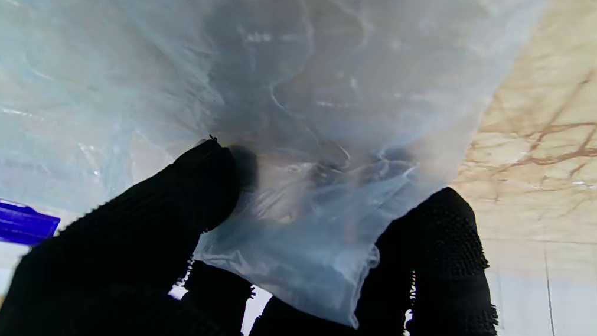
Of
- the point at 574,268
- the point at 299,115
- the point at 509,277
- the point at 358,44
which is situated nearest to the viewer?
the point at 358,44

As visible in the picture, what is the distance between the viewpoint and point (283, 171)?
111mm

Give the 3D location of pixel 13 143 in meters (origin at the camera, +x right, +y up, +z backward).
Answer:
(-0.127, 0.011, -0.136)

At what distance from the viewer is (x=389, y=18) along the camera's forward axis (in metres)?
0.06

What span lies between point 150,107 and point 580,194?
17.0 cm

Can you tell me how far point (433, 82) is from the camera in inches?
3.00

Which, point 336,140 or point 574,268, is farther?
point 574,268

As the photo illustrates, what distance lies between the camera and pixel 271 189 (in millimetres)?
111

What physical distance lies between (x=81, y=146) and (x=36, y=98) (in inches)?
1.12

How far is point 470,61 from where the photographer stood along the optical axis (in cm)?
7.1

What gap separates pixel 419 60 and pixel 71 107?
11.5cm

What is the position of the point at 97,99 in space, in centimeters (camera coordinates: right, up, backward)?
(-6.8, 2.3, -10.6)

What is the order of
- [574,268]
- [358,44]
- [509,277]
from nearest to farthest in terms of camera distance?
[358,44] → [574,268] → [509,277]

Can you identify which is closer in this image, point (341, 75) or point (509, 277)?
point (341, 75)

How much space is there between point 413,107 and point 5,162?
18.1 cm

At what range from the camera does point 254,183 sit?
113 millimetres

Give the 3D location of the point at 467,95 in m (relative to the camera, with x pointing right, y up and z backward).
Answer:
(0.040, 0.017, -0.079)

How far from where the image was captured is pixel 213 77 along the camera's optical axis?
8.8cm

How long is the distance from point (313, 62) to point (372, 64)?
0.53 inches

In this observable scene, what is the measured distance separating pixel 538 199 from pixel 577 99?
0.265 feet

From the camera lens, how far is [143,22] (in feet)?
0.25

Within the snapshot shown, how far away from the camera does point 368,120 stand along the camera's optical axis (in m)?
0.09

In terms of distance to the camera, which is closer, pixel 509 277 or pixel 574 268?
pixel 574 268
